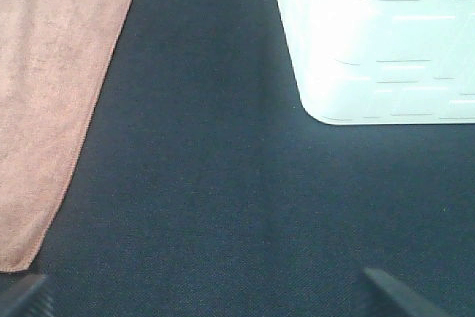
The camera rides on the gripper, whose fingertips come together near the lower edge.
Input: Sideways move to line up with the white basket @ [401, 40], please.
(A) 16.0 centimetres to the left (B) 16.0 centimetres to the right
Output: B
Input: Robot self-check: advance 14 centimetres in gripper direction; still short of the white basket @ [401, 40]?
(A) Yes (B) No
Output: A
